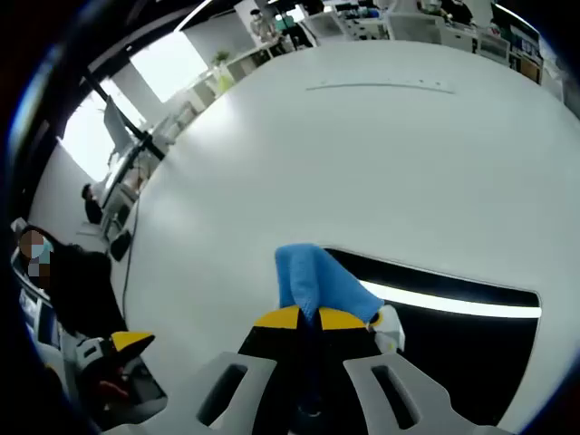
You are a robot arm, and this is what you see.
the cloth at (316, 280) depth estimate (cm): 12
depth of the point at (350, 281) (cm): 12
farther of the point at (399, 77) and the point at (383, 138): point at (399, 77)
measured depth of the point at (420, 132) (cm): 18
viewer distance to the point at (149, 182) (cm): 44
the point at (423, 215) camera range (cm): 14
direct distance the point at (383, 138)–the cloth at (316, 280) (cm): 18
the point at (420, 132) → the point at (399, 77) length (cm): 20
